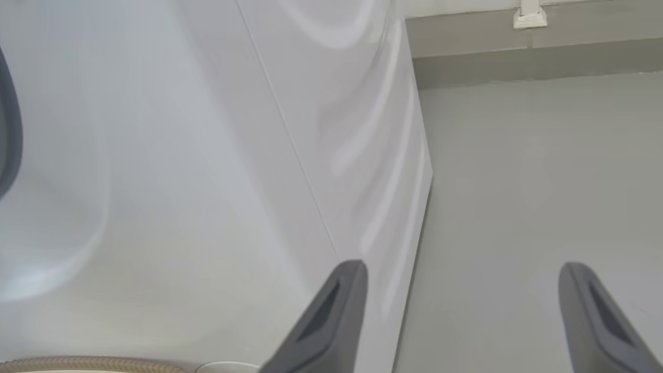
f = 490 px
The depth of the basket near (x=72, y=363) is 20.1 inches.
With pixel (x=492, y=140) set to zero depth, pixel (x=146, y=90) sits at -23.6 inches.
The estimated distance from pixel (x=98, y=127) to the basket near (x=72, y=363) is 11.7 inches.
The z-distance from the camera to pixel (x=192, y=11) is 10.7 inches.
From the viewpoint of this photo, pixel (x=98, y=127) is 12.7 inches away.
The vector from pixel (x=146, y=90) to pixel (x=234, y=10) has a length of 2.6 inches.
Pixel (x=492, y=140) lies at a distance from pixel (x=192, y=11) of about 28.5 inches.
